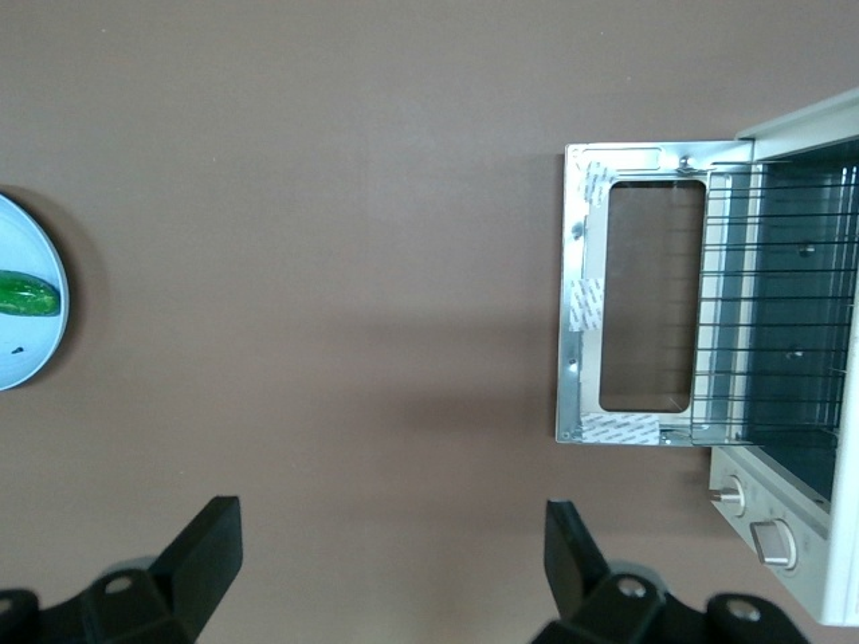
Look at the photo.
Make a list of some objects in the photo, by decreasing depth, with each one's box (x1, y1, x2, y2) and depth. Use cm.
light blue plate: [0, 196, 68, 390]; 56.5 cm
green cucumber: [0, 270, 60, 317]; 54.0 cm
white toaster oven: [556, 90, 859, 625]; 48.5 cm

